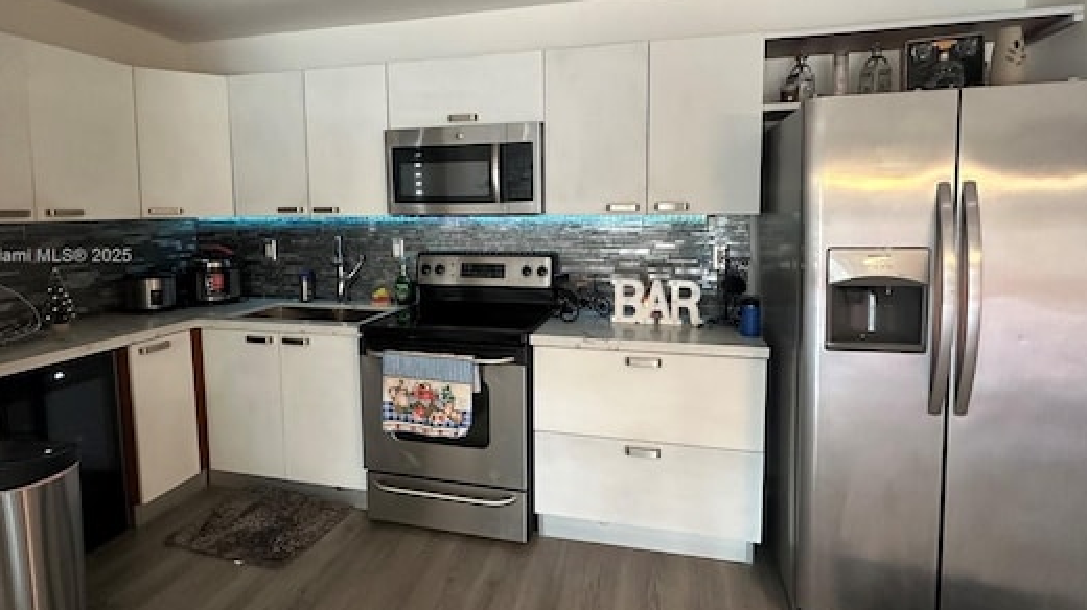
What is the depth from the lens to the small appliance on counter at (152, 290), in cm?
287.3
